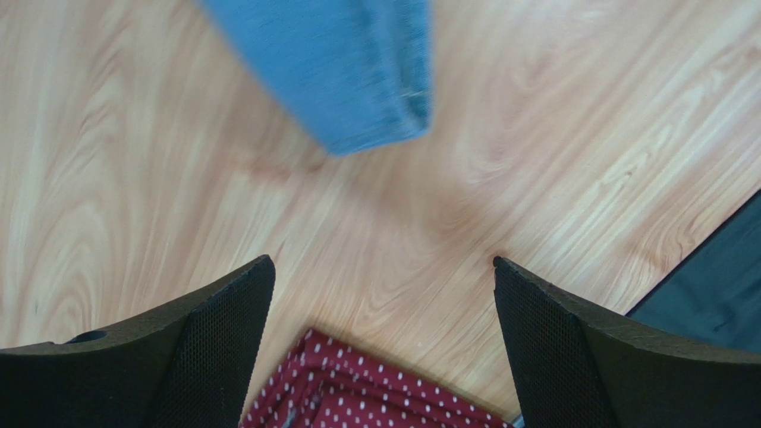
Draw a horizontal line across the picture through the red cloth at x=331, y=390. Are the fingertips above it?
yes
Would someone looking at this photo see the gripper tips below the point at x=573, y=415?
no
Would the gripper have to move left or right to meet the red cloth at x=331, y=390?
left
